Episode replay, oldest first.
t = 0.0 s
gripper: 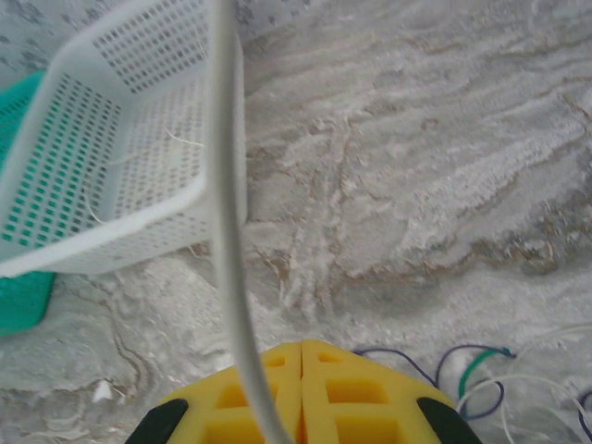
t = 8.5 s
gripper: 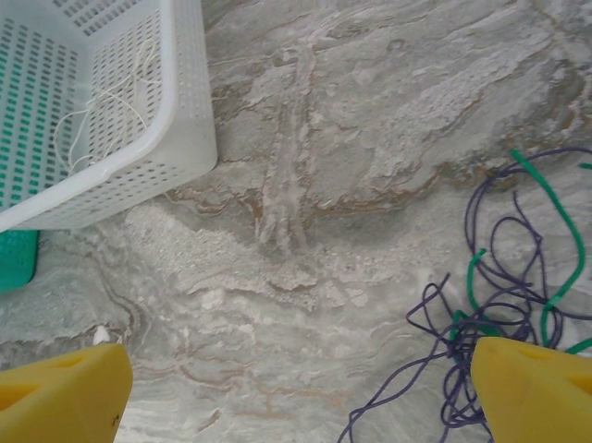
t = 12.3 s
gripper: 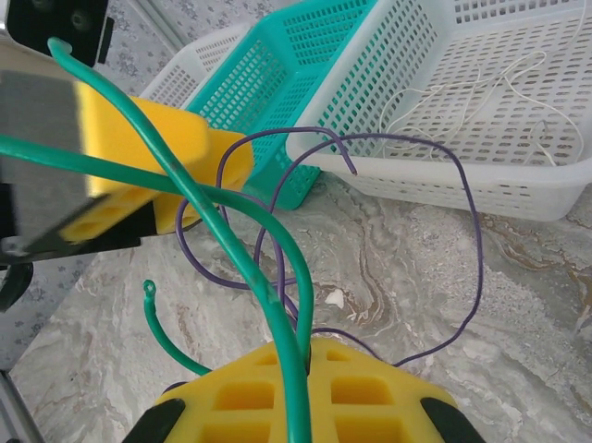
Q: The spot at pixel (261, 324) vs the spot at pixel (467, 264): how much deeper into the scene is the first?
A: 0.077 m
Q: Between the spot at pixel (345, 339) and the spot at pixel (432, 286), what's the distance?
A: 0.089 m
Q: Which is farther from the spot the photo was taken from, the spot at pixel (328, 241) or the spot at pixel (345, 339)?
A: The spot at pixel (328, 241)
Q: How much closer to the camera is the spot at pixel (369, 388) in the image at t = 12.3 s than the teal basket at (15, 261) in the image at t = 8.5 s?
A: 0.320 m
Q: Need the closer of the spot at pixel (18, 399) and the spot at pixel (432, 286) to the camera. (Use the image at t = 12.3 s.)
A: The spot at pixel (432, 286)
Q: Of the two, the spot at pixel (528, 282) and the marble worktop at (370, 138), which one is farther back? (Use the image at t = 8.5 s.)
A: The marble worktop at (370, 138)
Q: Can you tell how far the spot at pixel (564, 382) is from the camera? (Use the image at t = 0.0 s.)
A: 0.197 m
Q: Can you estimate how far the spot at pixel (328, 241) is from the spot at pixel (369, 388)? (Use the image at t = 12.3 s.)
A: 0.328 m
